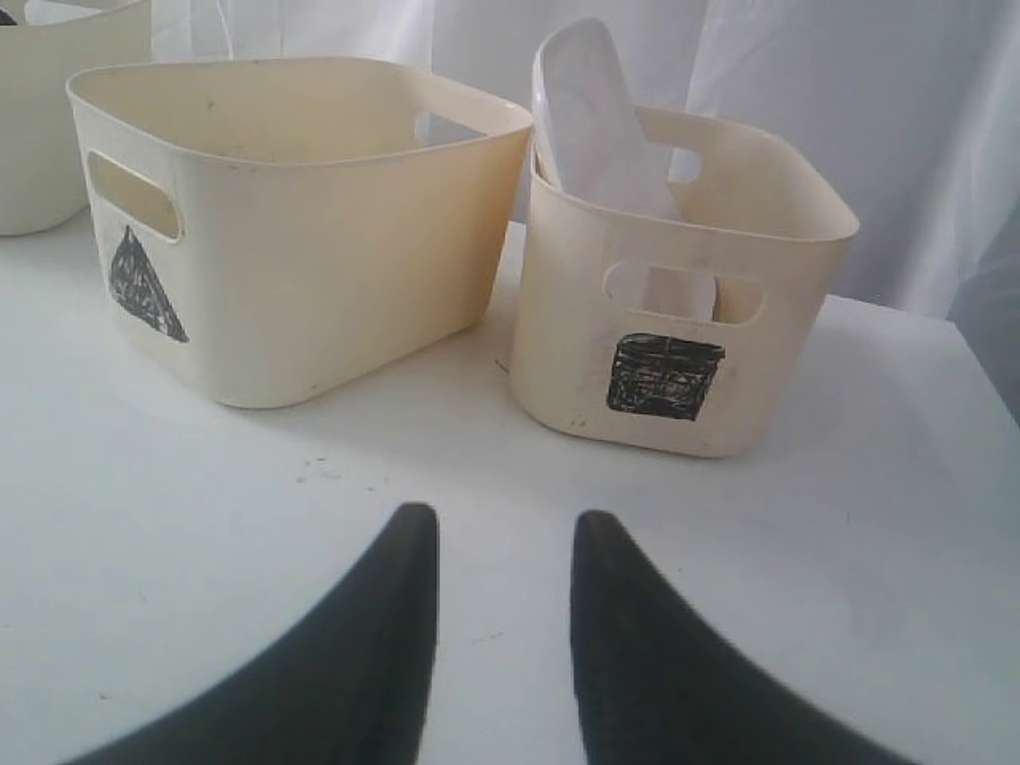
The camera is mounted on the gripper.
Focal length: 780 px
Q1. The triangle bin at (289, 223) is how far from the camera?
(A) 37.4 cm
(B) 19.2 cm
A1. (A)

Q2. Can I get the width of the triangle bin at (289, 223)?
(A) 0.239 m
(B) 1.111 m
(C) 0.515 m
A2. (A)

